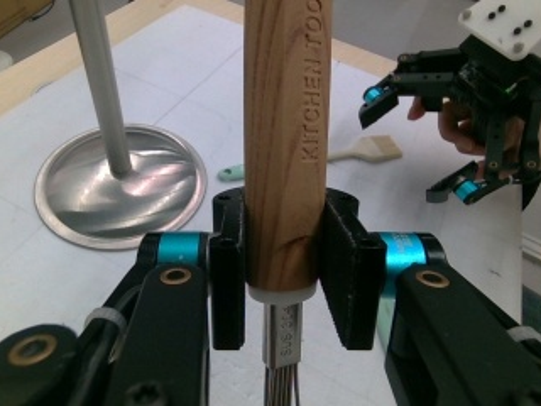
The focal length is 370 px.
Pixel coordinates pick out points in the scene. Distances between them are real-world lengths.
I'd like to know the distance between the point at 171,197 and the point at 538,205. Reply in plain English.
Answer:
Straight-line distance, the point at 171,197 to the point at 538,205: 143.3 cm.
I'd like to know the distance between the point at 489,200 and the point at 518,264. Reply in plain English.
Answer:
Straight-line distance, the point at 489,200 to the point at 518,264: 7.5 cm.
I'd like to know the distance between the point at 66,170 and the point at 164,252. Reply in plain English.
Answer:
Straight-line distance, the point at 66,170 to the point at 164,252: 28.8 cm.
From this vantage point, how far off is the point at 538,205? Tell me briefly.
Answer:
The point at 538,205 is at a depth of 133.0 cm.
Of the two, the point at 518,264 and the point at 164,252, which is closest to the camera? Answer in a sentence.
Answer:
The nearer to the camera, of the point at 518,264 and the point at 164,252, is the point at 164,252.
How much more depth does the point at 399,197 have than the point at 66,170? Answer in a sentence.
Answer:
The depth gap between the point at 66,170 and the farther point at 399,197 is 5.8 cm.
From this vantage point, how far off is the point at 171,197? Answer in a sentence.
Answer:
The z-distance from the camera to the point at 171,197 is 32.1 cm.
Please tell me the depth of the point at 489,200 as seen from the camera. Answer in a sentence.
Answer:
The image puts the point at 489,200 at a depth of 39.4 cm.
